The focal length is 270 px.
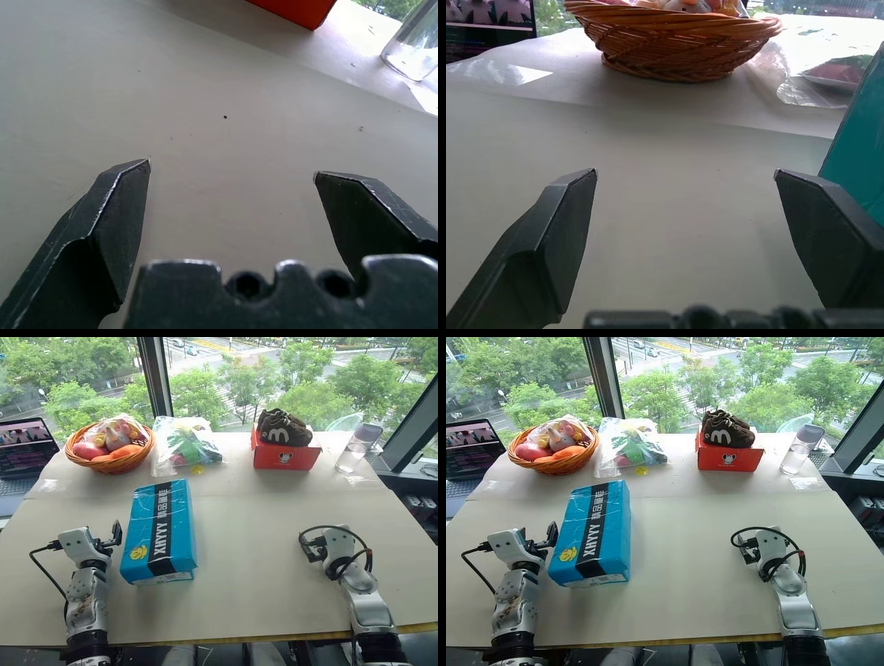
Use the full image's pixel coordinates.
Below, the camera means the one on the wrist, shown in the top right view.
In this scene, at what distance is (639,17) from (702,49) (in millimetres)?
57

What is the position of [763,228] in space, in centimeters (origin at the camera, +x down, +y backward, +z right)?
(2.9, -12.2, 4.5)

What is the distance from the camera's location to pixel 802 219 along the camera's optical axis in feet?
0.272

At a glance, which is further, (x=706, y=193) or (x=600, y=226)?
(x=706, y=193)

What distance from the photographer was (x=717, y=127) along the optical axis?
20.7 centimetres

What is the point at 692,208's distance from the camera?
0.440ft

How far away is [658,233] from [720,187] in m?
0.048

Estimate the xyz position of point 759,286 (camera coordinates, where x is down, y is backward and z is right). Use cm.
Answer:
(4.4, -9.7, 3.4)

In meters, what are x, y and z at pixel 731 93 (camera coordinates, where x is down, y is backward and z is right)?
(-0.072, -0.271, 0.067)

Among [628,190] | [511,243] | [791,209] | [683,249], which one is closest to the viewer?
[511,243]

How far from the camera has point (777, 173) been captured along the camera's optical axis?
10.2 cm

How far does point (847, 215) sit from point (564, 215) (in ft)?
0.232

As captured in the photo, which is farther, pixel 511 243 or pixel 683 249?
pixel 683 249

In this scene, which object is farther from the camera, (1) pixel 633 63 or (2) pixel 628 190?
(1) pixel 633 63

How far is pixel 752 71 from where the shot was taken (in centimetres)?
33.3

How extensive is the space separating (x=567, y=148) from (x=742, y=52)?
0.582ft

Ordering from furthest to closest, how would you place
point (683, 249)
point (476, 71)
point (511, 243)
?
point (476, 71)
point (683, 249)
point (511, 243)

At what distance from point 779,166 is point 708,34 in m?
0.124

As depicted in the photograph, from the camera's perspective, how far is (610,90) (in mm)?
250

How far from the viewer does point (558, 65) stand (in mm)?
301

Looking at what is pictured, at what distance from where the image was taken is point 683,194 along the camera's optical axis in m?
0.142

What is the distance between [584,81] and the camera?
26.4 centimetres

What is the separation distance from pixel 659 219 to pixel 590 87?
174mm
